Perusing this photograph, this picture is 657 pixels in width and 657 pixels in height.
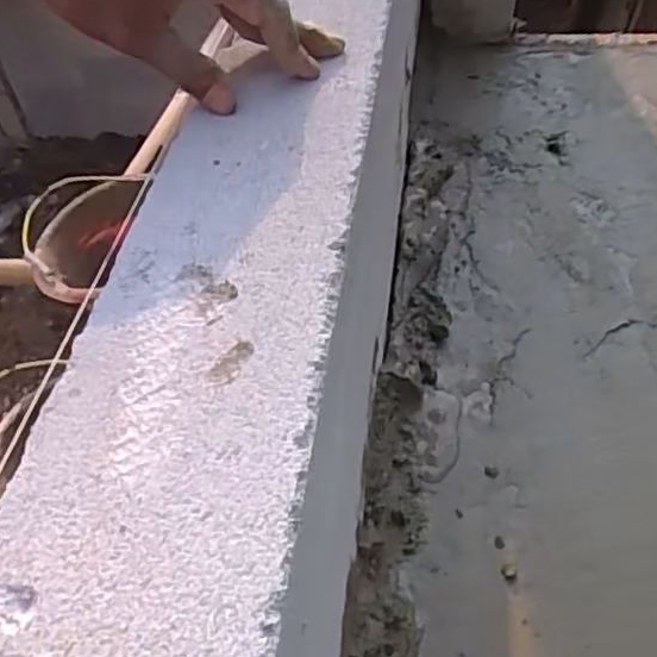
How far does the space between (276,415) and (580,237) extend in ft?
1.534

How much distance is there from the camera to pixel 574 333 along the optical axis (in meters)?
0.567

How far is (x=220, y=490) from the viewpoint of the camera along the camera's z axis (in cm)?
23.5

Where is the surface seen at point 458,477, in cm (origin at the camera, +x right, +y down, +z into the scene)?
(8.5, 9.7, 49.4)

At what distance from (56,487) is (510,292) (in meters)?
0.442

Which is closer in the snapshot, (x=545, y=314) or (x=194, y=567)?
(x=194, y=567)

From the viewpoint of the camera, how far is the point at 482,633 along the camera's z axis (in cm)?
42.9

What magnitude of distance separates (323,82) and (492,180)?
347 mm

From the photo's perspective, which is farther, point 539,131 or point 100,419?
point 539,131

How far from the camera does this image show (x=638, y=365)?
546 millimetres

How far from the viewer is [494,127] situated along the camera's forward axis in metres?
0.767

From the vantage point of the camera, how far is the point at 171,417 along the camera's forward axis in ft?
0.837

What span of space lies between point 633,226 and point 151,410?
0.524m

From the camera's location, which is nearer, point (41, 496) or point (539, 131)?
point (41, 496)

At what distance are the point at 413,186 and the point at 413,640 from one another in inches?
14.97

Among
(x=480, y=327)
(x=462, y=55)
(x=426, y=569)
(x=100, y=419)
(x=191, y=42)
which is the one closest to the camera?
(x=100, y=419)

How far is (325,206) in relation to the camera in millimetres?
325

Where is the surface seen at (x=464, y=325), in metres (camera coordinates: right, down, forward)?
(0.107, -0.003, 0.581)

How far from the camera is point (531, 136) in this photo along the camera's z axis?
0.756 m

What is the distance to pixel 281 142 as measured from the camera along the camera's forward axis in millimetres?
360

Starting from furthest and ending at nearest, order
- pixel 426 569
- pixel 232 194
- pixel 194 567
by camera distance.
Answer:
pixel 426 569
pixel 232 194
pixel 194 567

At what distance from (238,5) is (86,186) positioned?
993 millimetres

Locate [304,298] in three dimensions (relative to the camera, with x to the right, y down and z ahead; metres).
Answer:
(-0.010, -0.012, 0.289)
